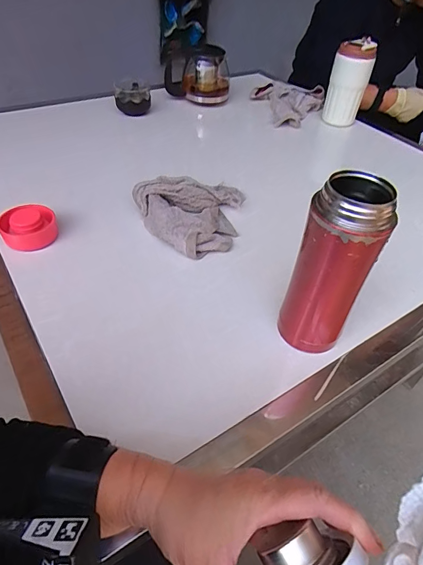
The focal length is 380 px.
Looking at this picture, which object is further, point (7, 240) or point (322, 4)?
point (322, 4)

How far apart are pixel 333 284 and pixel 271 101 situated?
0.70 m

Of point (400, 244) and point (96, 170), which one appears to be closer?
point (400, 244)

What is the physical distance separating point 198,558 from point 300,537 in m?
0.06

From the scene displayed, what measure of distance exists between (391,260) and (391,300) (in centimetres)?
7.8

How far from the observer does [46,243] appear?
0.51 m

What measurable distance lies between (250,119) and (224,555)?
96.0 centimetres

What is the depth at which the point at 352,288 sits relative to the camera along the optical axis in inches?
13.69

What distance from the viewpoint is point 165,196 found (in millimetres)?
555

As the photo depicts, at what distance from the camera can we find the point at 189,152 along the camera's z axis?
3.417 feet

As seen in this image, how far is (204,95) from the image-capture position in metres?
0.91

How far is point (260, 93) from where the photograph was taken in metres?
0.95

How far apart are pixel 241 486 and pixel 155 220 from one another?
0.37 metres

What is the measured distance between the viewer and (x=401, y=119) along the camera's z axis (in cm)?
113.7

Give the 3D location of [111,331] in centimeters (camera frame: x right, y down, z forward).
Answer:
(-11.0, 5.3, 41.3)

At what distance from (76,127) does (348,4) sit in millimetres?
888

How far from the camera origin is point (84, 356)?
396 millimetres

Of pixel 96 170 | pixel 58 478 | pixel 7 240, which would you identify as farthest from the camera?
pixel 96 170

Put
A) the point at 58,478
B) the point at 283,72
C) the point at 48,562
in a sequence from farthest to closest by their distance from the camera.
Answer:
the point at 283,72 > the point at 58,478 > the point at 48,562

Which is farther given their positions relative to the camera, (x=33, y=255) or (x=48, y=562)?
(x=33, y=255)

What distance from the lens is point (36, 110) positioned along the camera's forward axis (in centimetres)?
86.9

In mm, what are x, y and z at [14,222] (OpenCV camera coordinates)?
(-261, -79, 502)

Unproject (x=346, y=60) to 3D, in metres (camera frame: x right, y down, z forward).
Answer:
(0.274, -0.449, 0.764)
